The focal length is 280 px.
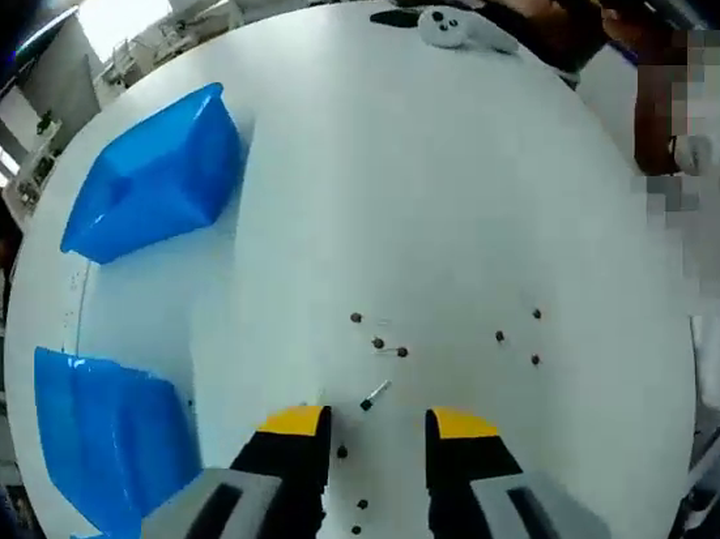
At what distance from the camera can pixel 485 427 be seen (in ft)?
0.26

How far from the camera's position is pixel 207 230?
6.78 inches

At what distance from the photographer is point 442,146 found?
17.9 centimetres

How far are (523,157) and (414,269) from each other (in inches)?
5.15

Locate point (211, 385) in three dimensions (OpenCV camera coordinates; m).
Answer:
(-0.086, 0.065, 0.132)

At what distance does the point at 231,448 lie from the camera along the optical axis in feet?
0.39

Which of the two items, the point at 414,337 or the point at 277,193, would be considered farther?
the point at 277,193

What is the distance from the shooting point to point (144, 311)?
15.4 centimetres

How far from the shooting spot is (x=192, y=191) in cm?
14.4

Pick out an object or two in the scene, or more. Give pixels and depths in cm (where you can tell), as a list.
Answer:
- visible lead [375,396]: 12.4 cm
- white table [455,208]: 15.8 cm
- white controller [448,28]

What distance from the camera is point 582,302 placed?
0.13 m

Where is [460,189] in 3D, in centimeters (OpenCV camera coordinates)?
(6.3, -5.1, 16.3)

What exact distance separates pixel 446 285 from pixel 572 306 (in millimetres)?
83

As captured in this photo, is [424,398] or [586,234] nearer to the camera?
[424,398]

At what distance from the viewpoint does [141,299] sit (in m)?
0.16

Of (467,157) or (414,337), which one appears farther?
(467,157)

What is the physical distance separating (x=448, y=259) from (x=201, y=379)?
0.519ft

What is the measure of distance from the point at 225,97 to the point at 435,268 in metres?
0.30
